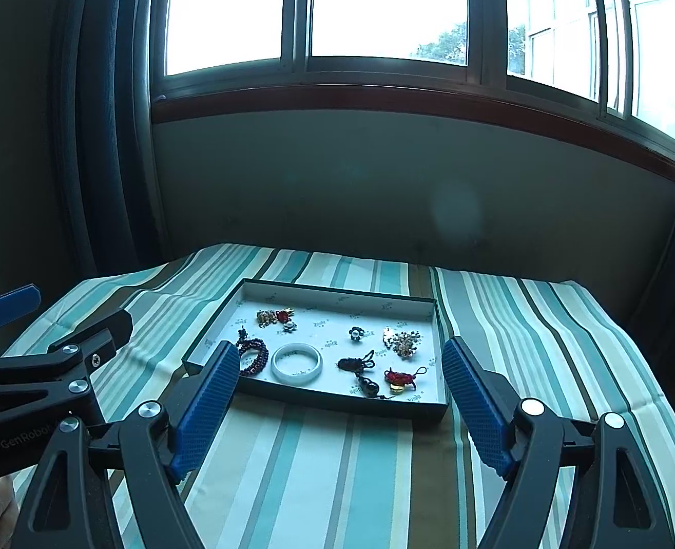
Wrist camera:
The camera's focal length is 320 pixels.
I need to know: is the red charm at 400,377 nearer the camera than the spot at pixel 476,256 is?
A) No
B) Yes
B
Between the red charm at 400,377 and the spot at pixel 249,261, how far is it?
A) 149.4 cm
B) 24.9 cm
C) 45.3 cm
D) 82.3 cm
C
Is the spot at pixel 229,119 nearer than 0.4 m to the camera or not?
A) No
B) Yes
A
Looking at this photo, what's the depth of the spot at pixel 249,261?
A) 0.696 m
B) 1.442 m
A
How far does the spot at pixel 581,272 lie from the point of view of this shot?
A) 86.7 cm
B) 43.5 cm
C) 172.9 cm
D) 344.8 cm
A
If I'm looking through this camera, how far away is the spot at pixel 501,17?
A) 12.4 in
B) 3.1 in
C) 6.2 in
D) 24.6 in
D
